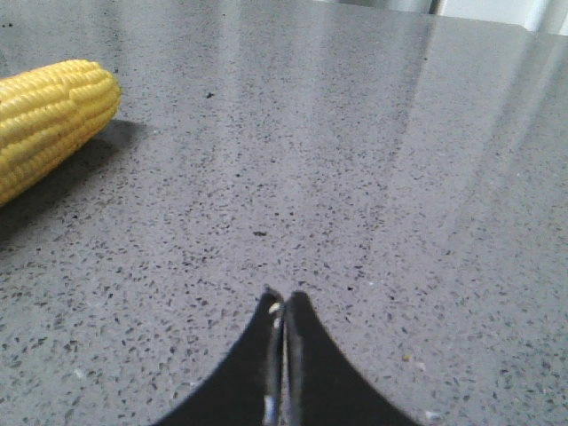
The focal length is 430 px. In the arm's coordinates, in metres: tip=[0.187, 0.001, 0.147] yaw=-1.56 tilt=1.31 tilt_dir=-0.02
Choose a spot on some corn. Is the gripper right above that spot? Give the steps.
Corn: at (49, 120)
Going straight down, the gripper lands at: (278, 403)
Error right in the picture ≈ -0.108 m
Error up in the picture ≈ 0.109 m
Picture right, in the arm's axes = (cos(yaw), sin(yaw)) = (cos(-1.56), sin(-1.56)) = (0.011, -1.000)
Picture up, in the arm's axes = (-sin(yaw), cos(yaw)) = (1.000, 0.011)
Move = error right × picture right + error up × picture up = -0.108 × (0.011, -1.000) + 0.109 × (1.000, 0.011) = (0.108, 0.109) m
Target = tip + move = (0.187, 0.001) + (0.108, 0.109) = (0.295, 0.110) m
Distance to move = √(0.108² + 0.109²) = 0.153 m
Lined up (within 0.02 m)? 0.153 ≥ 0.02, so no
